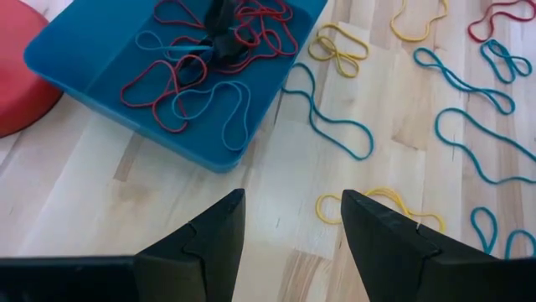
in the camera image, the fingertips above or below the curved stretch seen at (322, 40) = below
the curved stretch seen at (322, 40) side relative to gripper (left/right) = right
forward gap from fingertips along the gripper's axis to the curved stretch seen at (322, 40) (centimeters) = 26.7
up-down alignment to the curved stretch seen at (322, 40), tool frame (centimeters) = 7.2 up
